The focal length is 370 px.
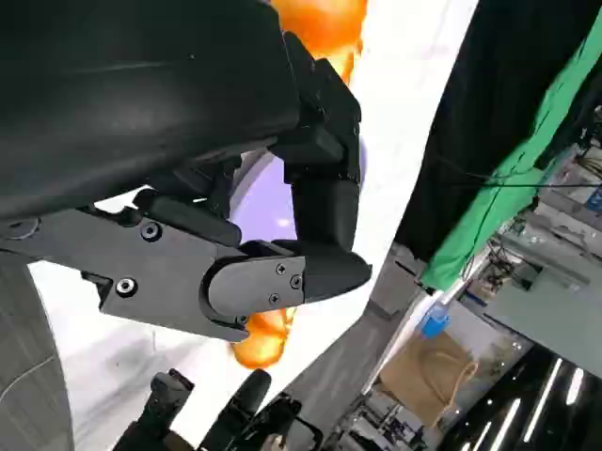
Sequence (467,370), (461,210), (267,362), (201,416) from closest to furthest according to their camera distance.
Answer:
1. (267,362)
2. (201,416)
3. (461,210)
4. (467,370)

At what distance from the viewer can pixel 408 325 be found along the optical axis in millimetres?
1169

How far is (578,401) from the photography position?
4.021m

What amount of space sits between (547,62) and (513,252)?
3.137ft

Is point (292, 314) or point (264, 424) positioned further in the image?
point (264, 424)

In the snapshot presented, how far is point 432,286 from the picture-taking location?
3.085ft

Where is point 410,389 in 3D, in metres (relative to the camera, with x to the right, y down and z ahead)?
(0.365, 0.570, 1.286)

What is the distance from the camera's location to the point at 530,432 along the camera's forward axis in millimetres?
4267

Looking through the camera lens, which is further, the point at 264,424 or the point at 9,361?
the point at 264,424

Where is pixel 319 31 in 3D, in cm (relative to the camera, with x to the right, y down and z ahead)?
(0.8, -11.9, 22.4)

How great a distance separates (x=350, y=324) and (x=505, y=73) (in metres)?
0.592

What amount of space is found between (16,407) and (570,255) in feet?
6.587

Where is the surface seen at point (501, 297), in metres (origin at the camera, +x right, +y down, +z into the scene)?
(0.669, 0.242, 1.258)

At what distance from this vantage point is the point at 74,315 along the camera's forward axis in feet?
0.811

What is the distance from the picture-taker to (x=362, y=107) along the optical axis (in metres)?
0.381

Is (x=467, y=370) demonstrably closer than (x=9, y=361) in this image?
No

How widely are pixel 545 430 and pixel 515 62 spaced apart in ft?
16.179

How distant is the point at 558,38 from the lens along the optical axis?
57.1 cm

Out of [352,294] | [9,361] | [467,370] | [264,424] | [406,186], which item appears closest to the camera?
[406,186]

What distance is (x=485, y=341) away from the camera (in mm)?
6172

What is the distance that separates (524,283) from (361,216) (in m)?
1.058

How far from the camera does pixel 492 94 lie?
0.676 metres

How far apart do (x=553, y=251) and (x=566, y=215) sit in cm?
567.6
